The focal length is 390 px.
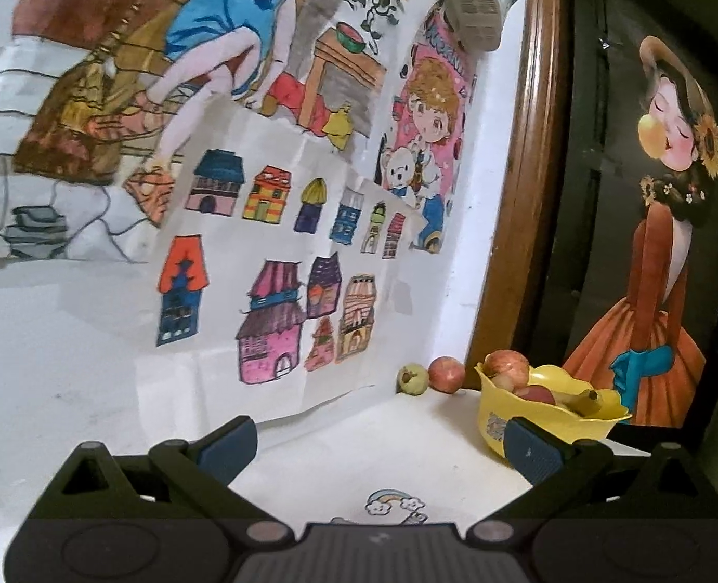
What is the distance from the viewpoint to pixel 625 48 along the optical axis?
76.3cm

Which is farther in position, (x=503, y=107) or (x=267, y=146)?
(x=503, y=107)

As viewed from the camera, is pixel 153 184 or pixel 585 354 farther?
pixel 585 354

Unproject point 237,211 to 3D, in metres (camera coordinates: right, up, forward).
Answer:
(-0.094, 0.063, 0.285)

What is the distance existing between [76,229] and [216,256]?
0.114m

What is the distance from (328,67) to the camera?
324 mm

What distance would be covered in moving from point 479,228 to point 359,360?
0.381 meters

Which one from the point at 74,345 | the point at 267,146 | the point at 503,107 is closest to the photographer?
the point at 74,345

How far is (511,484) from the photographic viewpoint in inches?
14.41

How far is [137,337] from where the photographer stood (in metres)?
0.234

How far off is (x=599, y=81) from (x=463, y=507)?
3.502ft

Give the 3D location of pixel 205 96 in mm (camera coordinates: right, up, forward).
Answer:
(-109, 139, 232)

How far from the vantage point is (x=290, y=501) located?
0.284 m

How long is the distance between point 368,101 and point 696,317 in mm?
1135

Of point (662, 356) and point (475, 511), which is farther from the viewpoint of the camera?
point (662, 356)

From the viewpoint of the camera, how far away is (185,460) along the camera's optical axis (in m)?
0.086

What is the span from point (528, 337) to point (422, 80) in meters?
0.636

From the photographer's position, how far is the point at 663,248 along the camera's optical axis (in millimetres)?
817

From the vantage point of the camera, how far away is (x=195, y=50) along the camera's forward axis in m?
0.212

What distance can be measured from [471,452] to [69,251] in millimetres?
460

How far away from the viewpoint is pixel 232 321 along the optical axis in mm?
305

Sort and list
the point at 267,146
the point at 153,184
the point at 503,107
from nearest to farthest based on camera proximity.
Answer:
1. the point at 153,184
2. the point at 267,146
3. the point at 503,107

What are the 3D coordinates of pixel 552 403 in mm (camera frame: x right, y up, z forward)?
(222, -126, 390)
